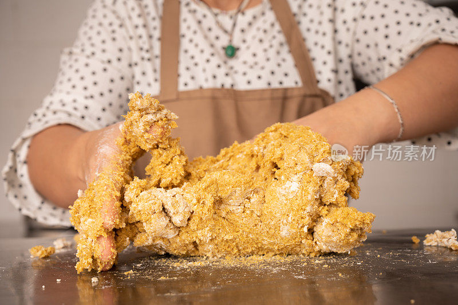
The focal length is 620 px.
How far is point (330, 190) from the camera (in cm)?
59.0
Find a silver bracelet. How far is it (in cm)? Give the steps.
Pixel: (395, 109)
Edge pixels: (371, 85), (403, 132)
Span in the image = sqrt((403 - 371)^2 + (132 - 85)^2) = 57 px
Actual span: about 6.6 cm
Distance = focal length * actual span / span in the image = 620 * 6.6 / 57 = 71.8 cm
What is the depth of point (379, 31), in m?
0.81
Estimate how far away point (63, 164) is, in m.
0.70
